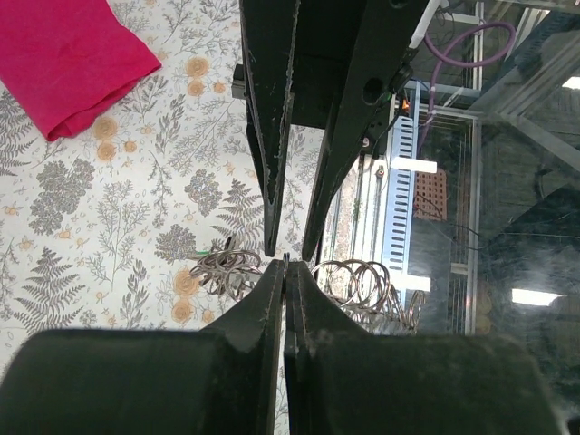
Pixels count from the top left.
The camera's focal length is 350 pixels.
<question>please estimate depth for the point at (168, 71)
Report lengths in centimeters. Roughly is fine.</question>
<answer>59 centimeters</answer>
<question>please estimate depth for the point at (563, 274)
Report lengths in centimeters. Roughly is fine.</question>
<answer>52 centimeters</answer>
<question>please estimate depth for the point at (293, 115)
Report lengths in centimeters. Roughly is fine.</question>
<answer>19 centimeters</answer>
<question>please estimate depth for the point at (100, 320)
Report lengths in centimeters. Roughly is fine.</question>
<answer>50 centimeters</answer>
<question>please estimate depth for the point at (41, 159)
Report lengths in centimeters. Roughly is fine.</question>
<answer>55 centimeters</answer>
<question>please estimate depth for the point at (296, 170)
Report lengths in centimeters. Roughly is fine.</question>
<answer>55 centimeters</answer>
